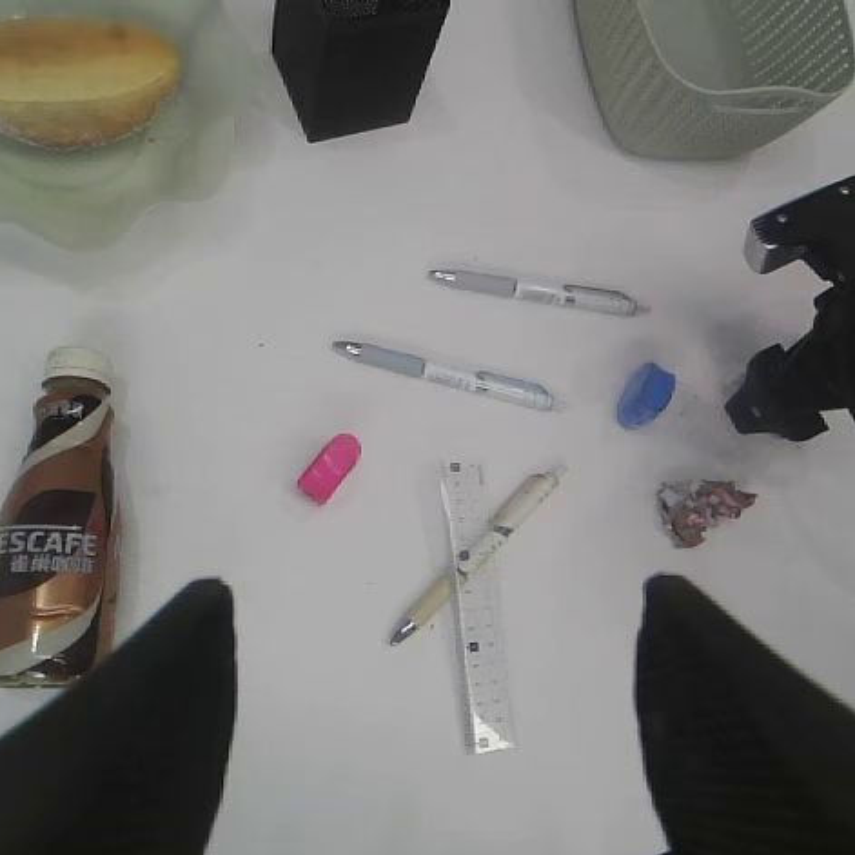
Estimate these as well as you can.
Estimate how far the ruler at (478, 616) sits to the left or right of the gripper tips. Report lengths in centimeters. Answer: 2.6cm right
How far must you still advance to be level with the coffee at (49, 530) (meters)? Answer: ~0.258m
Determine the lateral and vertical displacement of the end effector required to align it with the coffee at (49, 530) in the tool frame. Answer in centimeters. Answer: 17.4cm left, then 12.8cm down
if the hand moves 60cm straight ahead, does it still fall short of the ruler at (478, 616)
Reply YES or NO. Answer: NO
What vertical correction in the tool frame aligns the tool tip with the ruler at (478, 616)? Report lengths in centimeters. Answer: 21.5cm down
